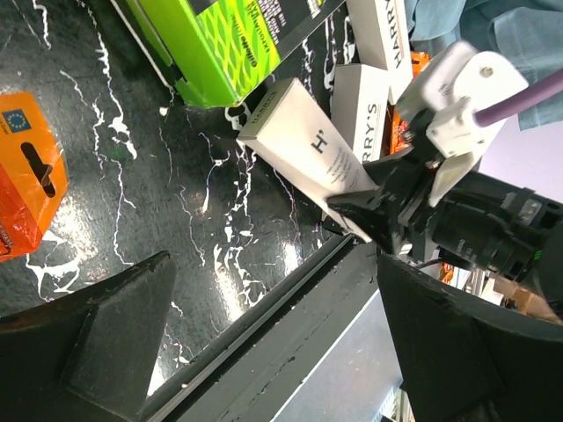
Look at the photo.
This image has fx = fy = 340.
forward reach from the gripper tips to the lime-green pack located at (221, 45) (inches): 4.0
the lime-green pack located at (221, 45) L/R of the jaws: left
